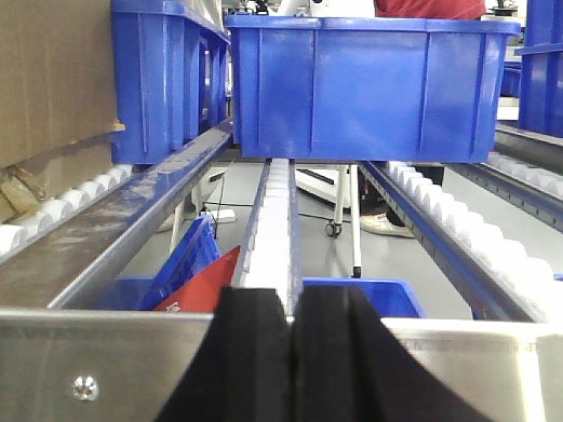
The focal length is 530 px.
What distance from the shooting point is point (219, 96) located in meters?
0.950

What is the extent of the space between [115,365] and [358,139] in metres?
0.541

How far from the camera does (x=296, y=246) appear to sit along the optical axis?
0.365 meters

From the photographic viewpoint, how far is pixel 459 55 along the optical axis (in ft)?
2.118

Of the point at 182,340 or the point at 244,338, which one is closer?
the point at 244,338

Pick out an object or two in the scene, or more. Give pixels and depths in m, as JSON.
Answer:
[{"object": "blue bin", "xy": [370, 87], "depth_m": 0.658}]

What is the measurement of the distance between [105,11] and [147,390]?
440 millimetres

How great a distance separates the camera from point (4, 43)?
0.339 m

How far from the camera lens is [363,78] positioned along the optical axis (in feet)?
2.143

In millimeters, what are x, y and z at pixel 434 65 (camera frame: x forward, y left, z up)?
(648, -189, 180)

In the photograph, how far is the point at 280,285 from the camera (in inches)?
11.45

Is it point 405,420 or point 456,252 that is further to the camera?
point 456,252

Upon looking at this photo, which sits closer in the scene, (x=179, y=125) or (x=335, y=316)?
(x=335, y=316)

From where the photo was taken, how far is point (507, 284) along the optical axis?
0.992 ft

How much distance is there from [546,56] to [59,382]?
0.963m

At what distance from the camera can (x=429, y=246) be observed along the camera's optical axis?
44.1 centimetres

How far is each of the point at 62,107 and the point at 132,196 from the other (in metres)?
0.092

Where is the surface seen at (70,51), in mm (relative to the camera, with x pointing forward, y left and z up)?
(440, 176, 134)
